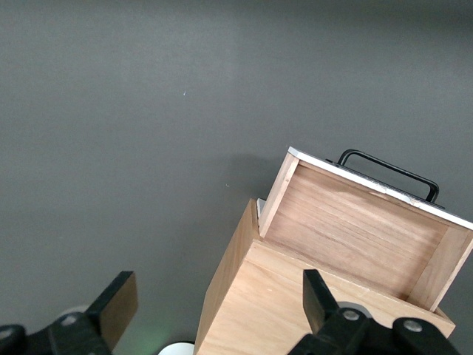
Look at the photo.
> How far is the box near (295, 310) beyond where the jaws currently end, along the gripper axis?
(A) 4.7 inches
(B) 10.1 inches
(B)
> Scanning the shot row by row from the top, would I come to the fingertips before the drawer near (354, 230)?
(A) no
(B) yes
(A)
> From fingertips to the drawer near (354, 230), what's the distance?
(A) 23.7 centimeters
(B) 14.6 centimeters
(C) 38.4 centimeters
(C)
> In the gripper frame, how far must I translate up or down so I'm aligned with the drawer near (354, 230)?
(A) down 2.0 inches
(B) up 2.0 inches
(A)
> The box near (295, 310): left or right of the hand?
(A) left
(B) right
(B)
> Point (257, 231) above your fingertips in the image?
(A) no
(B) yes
(B)
